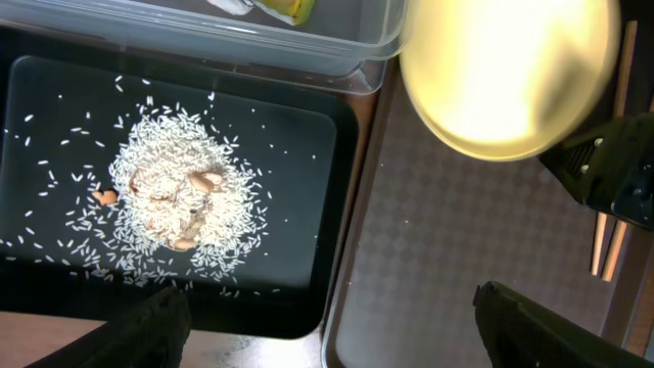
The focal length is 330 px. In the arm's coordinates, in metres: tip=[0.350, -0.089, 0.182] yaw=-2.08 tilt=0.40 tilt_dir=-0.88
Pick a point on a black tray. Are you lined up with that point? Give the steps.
Black tray: at (51, 67)
Where the gripper would land: (294, 206)
Error right in the picture ≈ -0.181 m
Error up in the picture ≈ 0.106 m
Picture right, in the arm's axes = (cos(yaw), sin(yaw)) = (cos(-2.08), sin(-2.08)) = (-0.487, -0.873)
Picture up, in the arm's axes = (-sin(yaw), cos(yaw)) = (0.873, -0.487)
Move = error right × picture right + error up × picture up = -0.181 × (-0.487, -0.873) + 0.106 × (0.873, -0.487) = (0.181, 0.106) m
Goal = tip + move = (0.350, -0.089) + (0.181, 0.106) = (0.531, 0.017) m
Distance to move = √(0.181² + 0.106²) = 0.210 m
Lined up (within 0.02 m)? 0.210 ≥ 0.02, so no
